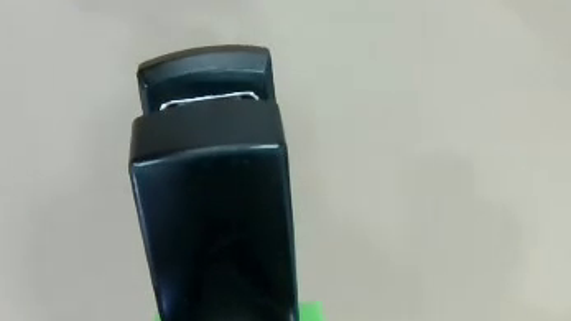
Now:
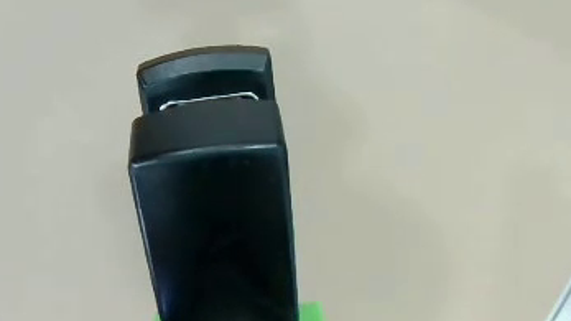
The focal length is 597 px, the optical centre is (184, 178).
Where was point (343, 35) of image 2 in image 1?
[394, 49]
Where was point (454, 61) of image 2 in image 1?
[513, 90]
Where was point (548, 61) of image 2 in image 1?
out of view
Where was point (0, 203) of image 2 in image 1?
out of view
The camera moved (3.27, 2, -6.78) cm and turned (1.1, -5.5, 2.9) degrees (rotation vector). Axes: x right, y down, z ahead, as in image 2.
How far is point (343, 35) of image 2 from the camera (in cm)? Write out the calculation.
Match in image 1: (394, 49)
Lens distortion: too large to triangulate
Estimated depth ≈ 33.5 cm
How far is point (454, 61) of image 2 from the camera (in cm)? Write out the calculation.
Match in image 1: (513, 90)
Lens distortion: too large to triangulate
Estimated depth ≈ 32.9 cm
